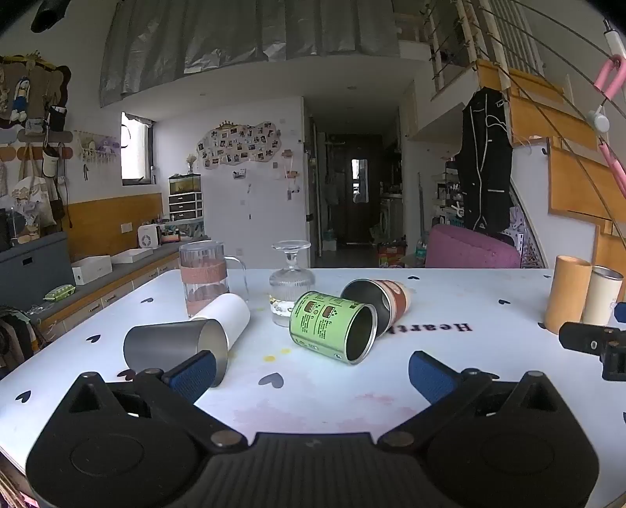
the grey steel cup at (176, 348) or the white cup at (227, 315) farther away = the white cup
the surface at (533, 395) or the green tin cup at (333, 326) farther away = the green tin cup at (333, 326)
the white table at (450, 352) or the surface at (250, 173) farther away = the surface at (250, 173)
